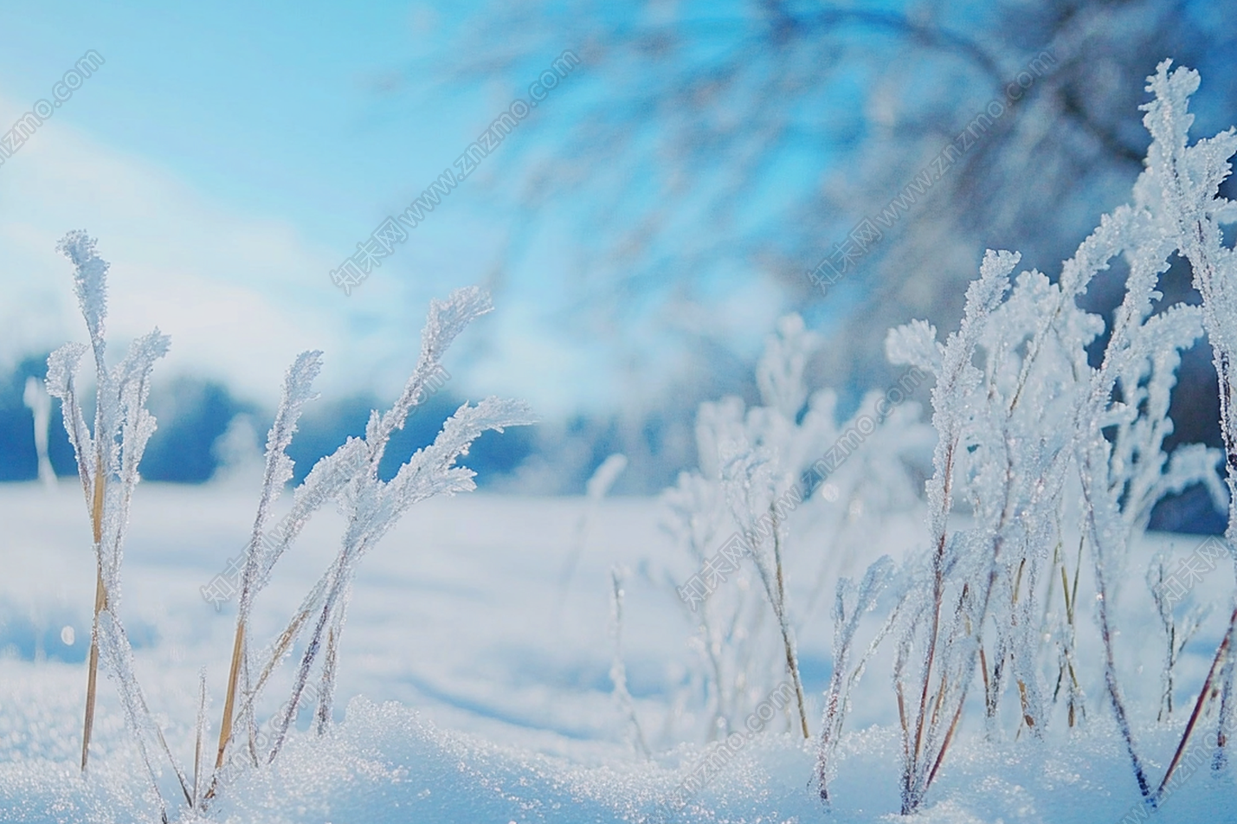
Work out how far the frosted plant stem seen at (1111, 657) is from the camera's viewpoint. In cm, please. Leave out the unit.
27.8
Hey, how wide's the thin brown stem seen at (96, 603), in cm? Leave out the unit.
0.3
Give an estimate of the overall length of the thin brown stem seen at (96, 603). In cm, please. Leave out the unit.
8.9
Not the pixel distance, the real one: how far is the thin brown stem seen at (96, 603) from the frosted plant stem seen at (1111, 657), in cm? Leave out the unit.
27.3
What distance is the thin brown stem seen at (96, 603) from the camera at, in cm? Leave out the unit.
30.6
